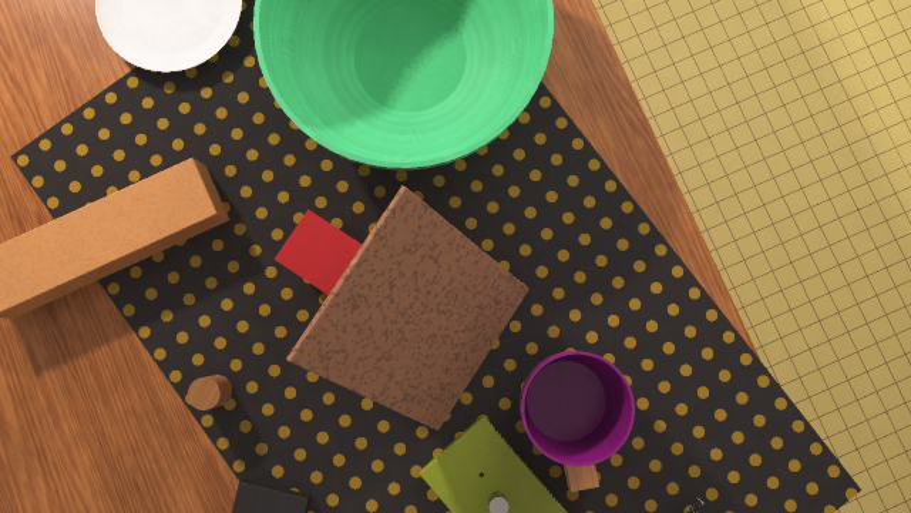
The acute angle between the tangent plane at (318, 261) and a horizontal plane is 0 degrees.
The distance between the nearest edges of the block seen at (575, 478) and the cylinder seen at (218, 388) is 297 millimetres.
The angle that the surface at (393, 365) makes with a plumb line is 41 degrees.
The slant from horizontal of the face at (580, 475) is 0 degrees.
